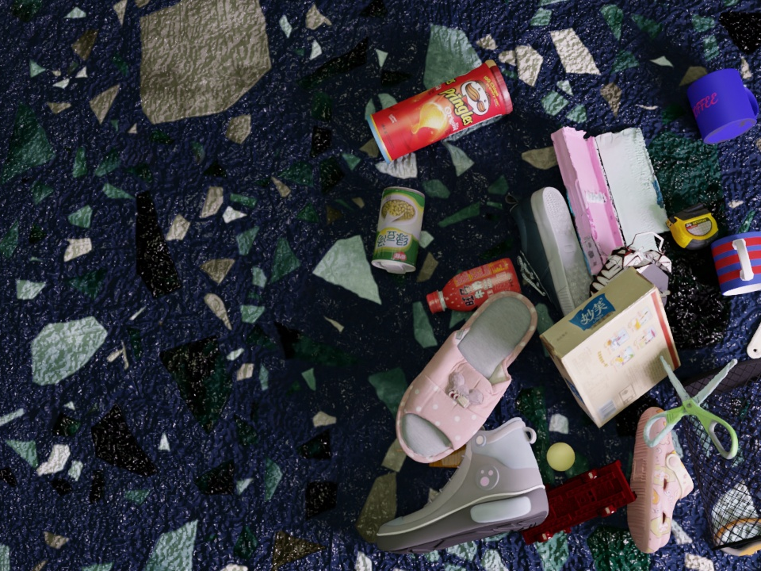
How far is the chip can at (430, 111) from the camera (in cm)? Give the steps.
Edge pixels: (374, 138), (506, 84)
Physical size parallel to the image plane ~ 22.2 cm
Apparent size = sqrt((506 - 374)**2 + (138 - 84)**2) = 143 px
Focal length ~ 730 px
Depth = focal length * physical size / apparent size = 730 * 22.2 / 143 = 113.3 cm
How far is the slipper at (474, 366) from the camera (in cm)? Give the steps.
Edge pixels: (530, 300), (406, 454)
Physical size parallel to the image plane ~ 27.3 cm
Apparent size = sqrt((530 - 406)**2 + (454 - 300)**2) = 198 px
Depth = focal length * physical size / apparent size = 730 * 27.3 / 198 = 100.7 cm
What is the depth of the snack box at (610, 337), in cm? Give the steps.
Edge pixels: (565, 382), (664, 306)
Physical size parallel to the image plane ~ 16.9 cm
Apparent size = sqrt((664 - 565)**2 + (382 - 306)**2) = 125 px
Depth = focal length * physical size / apparent size = 730 * 16.9 / 125 = 98.7 cm
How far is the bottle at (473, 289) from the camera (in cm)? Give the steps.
Edge pixels: (427, 306), (516, 272)
Physical size parallel to the image plane ~ 14.2 cm
Apparent size = sqrt((516 - 427)**2 + (306 - 272)**2) = 95 px
Depth = focal length * physical size / apparent size = 730 * 14.2 / 95 = 109.1 cm
